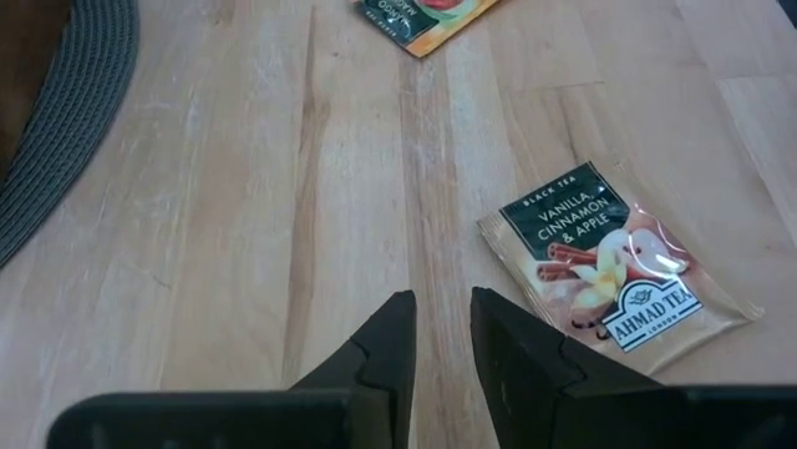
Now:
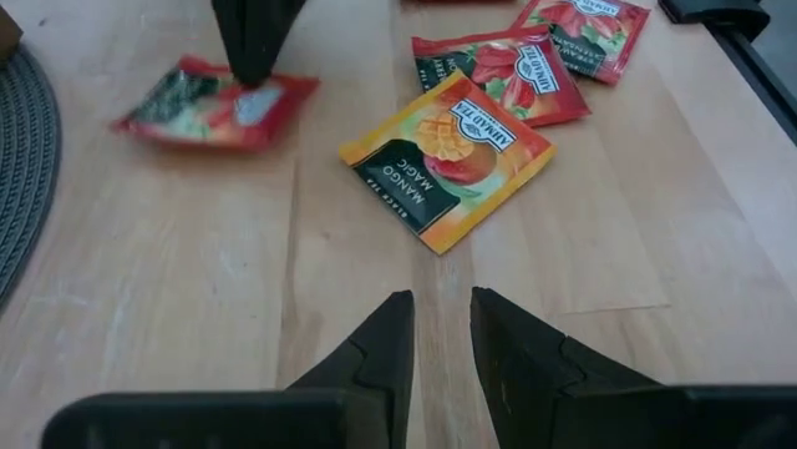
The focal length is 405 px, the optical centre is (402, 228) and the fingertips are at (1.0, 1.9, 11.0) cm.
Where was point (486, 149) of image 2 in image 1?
out of view
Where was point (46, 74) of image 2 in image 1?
out of view
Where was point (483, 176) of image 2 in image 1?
[458, 3]
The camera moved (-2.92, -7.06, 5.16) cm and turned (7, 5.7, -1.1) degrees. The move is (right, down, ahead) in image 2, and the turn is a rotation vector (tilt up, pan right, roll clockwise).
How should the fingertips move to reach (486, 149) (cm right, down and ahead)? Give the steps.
Same point in image 1: out of view, so can't triangulate
Depth ≈ 17.4 cm
Right of the camera = (x − centre x) × depth / focal length = (486 − 402) × 17.4 / 405 = 3.6 cm
Down from the camera = (y − centre y) × depth / focal length = (149 − 228) × 17.4 / 405 = -3.4 cm
From the fingertips = (right, down, depth) − fingertips = (3.6, -3.4, 17.4) − (1.0, 1.9, 11.0) = (2.6, -5.3, 6.4) cm
Would closing now pinch that exact spot? no
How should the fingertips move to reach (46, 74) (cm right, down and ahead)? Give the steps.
Same point in image 1: out of view, so can't triangulate
Depth ≈ 20.8 cm
Right of the camera ≈ -18.5 cm
Down from the camera ≈ -8.0 cm
From the fingertips = (right, down, depth) − fingertips = (-18.5, -8.0, 20.8) − (1.0, 1.9, 11.0) = (-19.5, -9.9, 9.8) cm
Would closing now pinch that exact spot? no
